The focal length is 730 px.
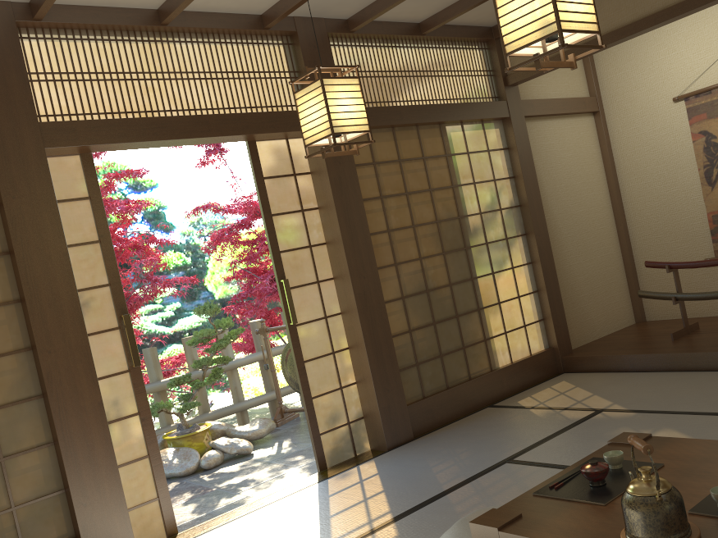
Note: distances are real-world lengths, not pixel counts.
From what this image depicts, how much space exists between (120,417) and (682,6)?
4.50 meters

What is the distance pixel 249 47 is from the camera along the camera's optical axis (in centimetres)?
476

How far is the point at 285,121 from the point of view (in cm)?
475

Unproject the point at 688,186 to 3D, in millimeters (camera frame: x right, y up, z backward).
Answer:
(2963, 742, -6584)

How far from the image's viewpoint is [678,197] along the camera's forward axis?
21.9ft

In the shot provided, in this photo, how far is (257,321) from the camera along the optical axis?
25.0ft

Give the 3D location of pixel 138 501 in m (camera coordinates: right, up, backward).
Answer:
(-1.24, -1.31, -4.05)

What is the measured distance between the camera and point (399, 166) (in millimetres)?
5447

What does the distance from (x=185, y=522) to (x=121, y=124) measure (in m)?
2.52

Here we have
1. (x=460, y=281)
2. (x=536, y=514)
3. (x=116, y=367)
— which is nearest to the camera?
(x=536, y=514)

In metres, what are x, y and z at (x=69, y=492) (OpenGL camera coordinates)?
(-1.47, -1.13, -3.66)

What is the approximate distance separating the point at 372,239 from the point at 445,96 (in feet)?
4.80

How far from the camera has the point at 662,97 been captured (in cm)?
663

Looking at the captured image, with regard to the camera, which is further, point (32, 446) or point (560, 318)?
point (560, 318)

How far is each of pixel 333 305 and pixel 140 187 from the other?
6586 millimetres

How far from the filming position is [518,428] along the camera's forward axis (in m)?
4.79

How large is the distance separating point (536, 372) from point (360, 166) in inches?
91.8

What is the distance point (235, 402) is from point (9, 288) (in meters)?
3.95

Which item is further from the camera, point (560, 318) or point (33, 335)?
point (560, 318)

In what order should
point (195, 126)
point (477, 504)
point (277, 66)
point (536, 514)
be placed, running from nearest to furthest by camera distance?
1. point (536, 514)
2. point (477, 504)
3. point (195, 126)
4. point (277, 66)

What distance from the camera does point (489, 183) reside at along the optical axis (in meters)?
6.06

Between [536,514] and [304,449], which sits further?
[304,449]

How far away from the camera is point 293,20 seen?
16.1ft
